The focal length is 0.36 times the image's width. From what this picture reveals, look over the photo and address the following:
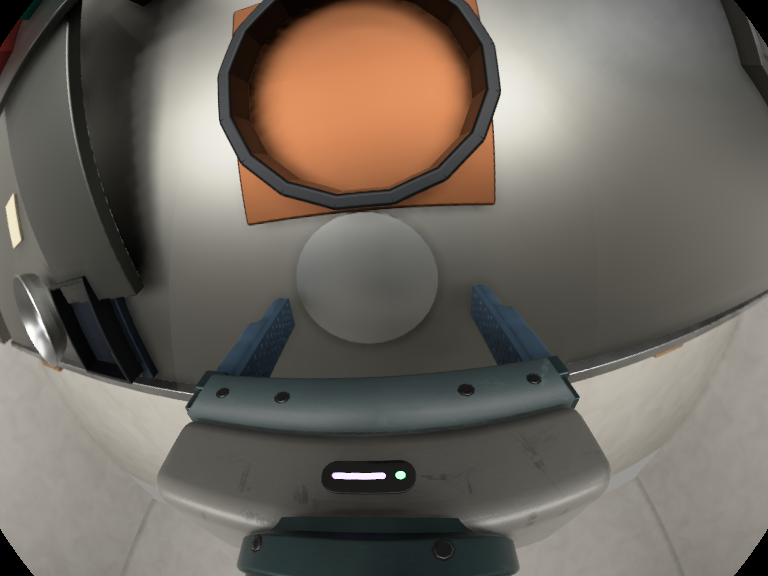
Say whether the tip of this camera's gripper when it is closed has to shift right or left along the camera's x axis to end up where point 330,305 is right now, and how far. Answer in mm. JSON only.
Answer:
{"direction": "left", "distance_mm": 33}

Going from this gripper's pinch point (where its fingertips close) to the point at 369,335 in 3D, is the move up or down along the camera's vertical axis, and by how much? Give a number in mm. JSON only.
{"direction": "down", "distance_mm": 21}

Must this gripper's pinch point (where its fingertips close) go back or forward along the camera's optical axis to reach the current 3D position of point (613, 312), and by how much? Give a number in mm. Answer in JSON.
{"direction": "forward", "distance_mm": 29}

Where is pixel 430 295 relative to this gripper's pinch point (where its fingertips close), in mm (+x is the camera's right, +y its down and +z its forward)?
(32, -6, 10)

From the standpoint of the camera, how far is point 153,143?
0.428 feet

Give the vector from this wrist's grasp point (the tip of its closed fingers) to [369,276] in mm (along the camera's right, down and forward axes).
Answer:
(-7, -18, 4)

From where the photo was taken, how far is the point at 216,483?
0.041 meters

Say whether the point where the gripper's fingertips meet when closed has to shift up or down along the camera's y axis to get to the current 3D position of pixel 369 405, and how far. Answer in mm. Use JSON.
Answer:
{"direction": "down", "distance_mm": 19}

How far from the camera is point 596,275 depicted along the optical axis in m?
0.177

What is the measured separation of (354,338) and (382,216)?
86 millimetres

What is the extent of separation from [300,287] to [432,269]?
85mm

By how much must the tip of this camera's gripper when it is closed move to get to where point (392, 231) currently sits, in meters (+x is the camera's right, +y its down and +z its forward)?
(0.007, -0.044, -0.007)

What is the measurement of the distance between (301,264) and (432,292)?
85 millimetres

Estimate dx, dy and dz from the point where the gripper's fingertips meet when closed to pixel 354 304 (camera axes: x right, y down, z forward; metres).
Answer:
(-0.017, -0.001, 0.012)

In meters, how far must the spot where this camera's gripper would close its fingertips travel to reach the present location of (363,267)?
0.026

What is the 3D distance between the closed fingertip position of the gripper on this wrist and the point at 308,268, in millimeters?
51

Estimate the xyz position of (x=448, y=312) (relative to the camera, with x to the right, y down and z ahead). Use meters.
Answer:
(0.045, 0.017, 0.188)

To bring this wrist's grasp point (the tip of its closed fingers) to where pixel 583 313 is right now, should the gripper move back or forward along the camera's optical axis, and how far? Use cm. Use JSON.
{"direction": "forward", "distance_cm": 2.8}

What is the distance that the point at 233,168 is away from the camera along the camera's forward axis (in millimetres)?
145

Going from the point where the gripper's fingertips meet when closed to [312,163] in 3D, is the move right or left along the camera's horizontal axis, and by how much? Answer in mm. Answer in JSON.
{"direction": "left", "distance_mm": 37}
